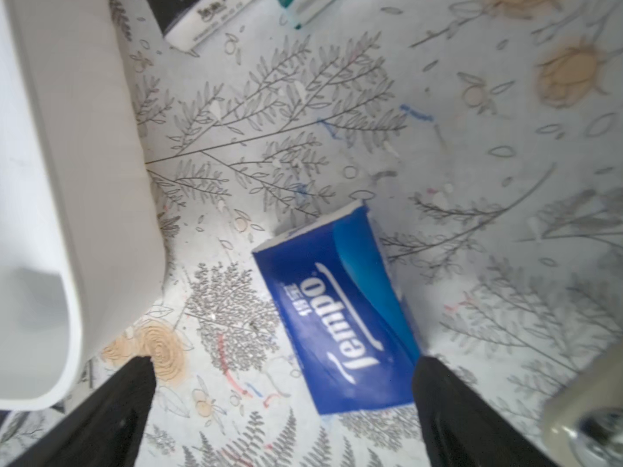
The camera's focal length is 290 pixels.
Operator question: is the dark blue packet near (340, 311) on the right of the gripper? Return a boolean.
True
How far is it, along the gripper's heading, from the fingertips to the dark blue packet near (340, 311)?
22 millimetres.
